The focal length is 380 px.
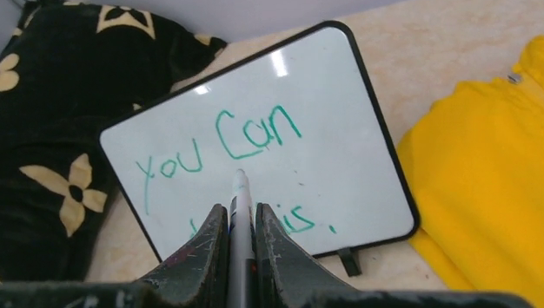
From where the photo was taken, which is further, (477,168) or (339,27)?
(477,168)

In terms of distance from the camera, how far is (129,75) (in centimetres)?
68.5

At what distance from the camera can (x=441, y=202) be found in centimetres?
33.9

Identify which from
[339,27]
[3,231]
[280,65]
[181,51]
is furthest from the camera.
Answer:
[181,51]

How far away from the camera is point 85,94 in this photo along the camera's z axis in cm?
63.0

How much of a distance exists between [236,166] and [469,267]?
224 mm

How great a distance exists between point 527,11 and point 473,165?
280 millimetres

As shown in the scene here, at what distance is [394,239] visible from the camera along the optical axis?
1.176 ft

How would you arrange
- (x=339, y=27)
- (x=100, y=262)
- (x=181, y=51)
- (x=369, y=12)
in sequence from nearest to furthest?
(x=339, y=27)
(x=100, y=262)
(x=369, y=12)
(x=181, y=51)

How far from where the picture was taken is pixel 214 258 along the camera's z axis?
88 mm

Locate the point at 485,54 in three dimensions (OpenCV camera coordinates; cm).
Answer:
(26.9, -12.6, 48.5)

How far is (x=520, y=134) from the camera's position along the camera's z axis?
35.6 cm

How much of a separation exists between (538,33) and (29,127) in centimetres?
71.2

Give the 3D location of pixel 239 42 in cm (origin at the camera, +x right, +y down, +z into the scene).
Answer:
(-6.8, -22.9, 77.1)

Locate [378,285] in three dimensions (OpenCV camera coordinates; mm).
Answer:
(105, 131, 374)

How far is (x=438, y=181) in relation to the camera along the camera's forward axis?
0.349 metres

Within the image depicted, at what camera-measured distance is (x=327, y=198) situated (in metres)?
0.363

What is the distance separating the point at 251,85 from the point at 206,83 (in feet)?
0.149

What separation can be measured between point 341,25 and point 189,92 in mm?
154

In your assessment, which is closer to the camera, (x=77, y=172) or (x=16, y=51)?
(x=77, y=172)

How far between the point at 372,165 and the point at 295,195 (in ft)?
0.263

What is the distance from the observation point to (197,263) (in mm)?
84
